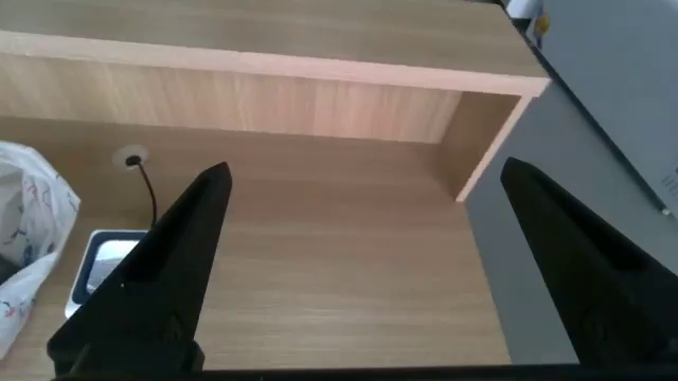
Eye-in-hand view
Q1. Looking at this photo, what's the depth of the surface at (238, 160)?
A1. 0.626 m.

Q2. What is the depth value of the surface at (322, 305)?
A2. 0.490 m.

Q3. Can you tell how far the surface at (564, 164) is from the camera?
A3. 1.847 m.

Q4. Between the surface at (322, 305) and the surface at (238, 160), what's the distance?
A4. 0.299 m.

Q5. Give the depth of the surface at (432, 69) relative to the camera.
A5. 0.397 m.

